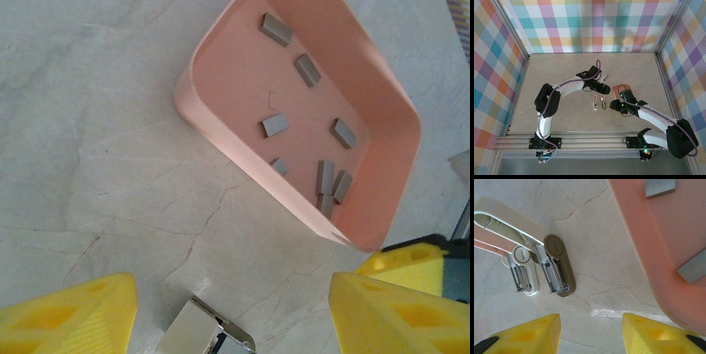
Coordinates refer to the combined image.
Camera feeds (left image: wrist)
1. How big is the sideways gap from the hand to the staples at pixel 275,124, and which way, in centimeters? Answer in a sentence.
Relative to the jaws, the side-to-side position of the staples at pixel 275,124 is 3.2 centimeters right.
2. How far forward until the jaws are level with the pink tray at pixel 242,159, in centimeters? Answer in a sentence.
Moving straight along its axis, the tool tip reaches the level of the pink tray at pixel 242,159 after 9.5 centimeters.
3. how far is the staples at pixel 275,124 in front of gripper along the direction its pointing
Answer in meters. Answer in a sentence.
Projected onto the approach axis, the distance from the fingertips to the staples at pixel 275,124 comes to 0.136 meters.
